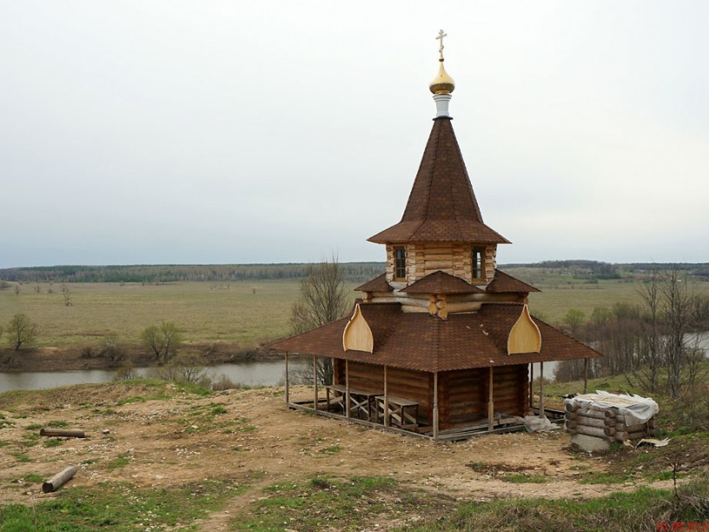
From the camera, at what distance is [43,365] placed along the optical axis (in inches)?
1897

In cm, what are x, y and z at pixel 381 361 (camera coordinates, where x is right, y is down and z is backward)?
(76, 273, -1575)

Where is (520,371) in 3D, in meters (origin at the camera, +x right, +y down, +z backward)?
(5.18, 3.29, -17.11)

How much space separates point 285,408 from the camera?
1964cm

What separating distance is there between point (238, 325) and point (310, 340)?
52.8 m

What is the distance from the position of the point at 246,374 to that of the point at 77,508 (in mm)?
36278

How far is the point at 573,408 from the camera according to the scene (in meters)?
13.9

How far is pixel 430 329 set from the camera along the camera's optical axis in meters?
16.0

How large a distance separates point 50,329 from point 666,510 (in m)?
69.0

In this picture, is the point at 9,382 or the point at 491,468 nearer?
the point at 491,468

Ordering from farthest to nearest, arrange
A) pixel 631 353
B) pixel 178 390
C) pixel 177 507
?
pixel 631 353, pixel 178 390, pixel 177 507

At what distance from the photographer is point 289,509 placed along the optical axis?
9.34 meters

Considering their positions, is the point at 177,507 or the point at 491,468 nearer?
the point at 177,507

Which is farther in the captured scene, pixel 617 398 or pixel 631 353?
pixel 631 353

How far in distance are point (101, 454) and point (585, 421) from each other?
12378mm

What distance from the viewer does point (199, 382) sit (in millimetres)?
35501

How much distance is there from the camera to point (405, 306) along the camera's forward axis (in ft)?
58.7

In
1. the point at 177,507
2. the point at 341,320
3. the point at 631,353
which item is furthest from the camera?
the point at 631,353

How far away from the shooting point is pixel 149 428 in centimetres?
1763

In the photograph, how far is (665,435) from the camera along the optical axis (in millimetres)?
13513

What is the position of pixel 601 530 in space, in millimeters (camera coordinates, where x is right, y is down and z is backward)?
(3333, 3567, -7416)

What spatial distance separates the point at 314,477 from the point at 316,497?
1614mm

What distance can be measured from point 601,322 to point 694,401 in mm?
38602
